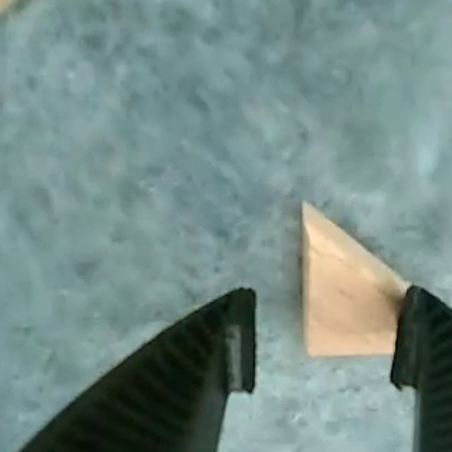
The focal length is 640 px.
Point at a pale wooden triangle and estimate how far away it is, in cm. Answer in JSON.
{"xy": [342, 295], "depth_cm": 13.6}
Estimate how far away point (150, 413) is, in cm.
8.9
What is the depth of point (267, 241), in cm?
13.9
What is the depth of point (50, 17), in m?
0.12
